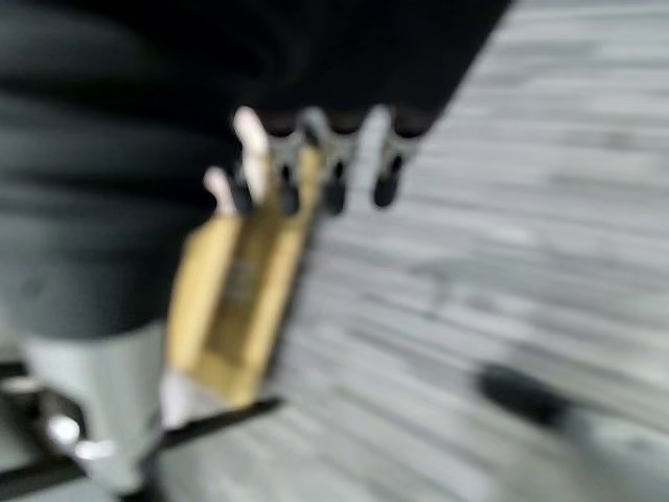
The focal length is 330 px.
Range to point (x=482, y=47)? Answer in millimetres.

75 millimetres

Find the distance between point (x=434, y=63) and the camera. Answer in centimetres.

7.3 centimetres

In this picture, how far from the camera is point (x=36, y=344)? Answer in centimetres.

9.8 centimetres

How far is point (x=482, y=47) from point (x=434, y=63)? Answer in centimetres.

1.3 centimetres

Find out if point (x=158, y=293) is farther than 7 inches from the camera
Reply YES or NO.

NO

